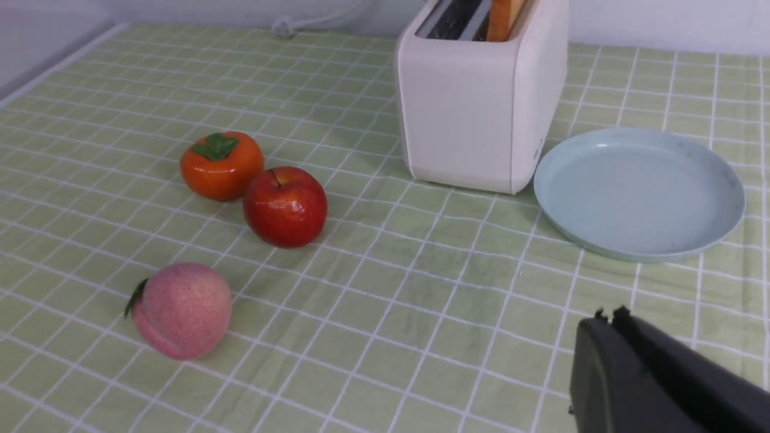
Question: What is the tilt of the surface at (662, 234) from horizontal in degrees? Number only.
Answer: 1

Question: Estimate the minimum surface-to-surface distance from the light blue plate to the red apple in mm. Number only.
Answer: 211

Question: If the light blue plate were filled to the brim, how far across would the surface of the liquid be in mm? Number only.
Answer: 179

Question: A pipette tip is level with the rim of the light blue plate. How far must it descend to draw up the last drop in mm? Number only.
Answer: 16

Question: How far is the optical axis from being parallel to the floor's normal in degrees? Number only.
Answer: 48

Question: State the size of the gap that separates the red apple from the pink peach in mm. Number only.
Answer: 68

